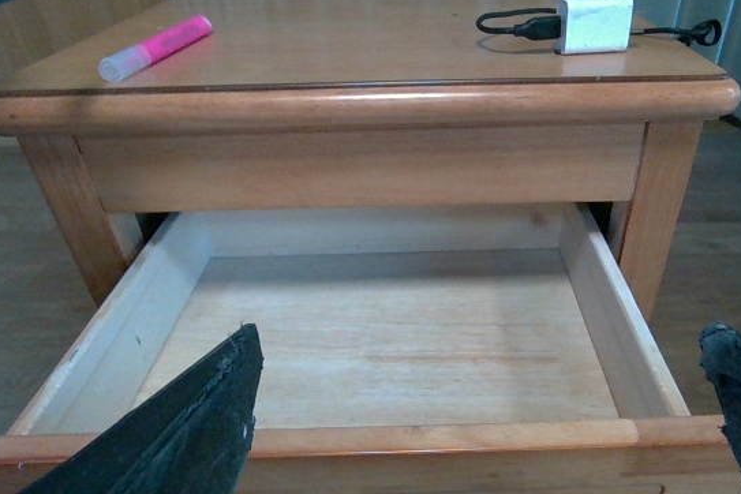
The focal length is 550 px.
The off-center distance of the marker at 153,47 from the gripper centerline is 201 mm left.
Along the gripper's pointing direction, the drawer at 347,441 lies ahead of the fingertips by 76 mm.
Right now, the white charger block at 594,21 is 330 mm from the gripper tips.
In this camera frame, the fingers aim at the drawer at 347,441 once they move down.
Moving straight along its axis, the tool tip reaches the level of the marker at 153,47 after 306 mm.
